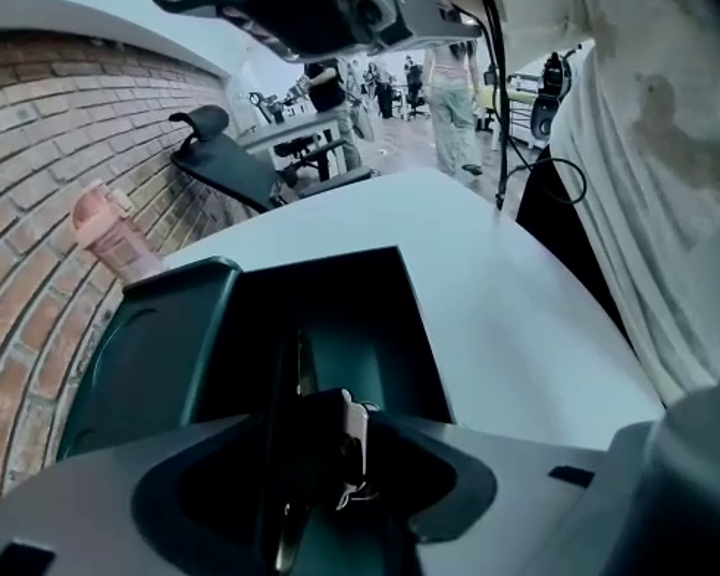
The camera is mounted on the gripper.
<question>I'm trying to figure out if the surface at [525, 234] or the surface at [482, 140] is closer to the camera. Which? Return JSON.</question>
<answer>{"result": "surface at [525, 234]"}</answer>
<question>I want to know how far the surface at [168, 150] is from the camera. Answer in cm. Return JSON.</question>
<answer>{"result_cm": 63}</answer>
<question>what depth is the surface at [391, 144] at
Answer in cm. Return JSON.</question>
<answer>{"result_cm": 290}</answer>
